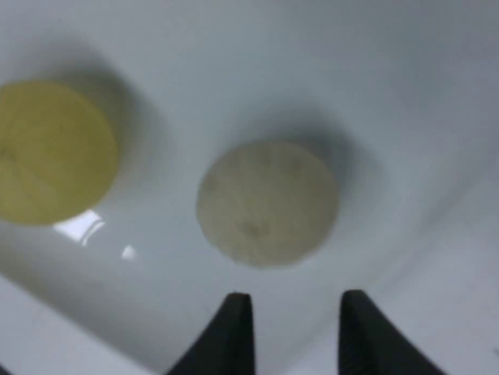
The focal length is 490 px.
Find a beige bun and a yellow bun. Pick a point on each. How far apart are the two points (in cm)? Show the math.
Beige bun: at (267, 202), depth ≈ 18.6 cm
Yellow bun: at (36, 150), depth ≈ 18.9 cm
Difference in the image plane ≈ 9.1 cm
Depth difference = 18.9 − 18.6 = 0.3 cm
Distance = √(difference in the image plane² + depth difference²) = √(9.1² + 0.3²) = 9.1 cm
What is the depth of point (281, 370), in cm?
24.3
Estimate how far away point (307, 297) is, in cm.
23.4
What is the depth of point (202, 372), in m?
0.081
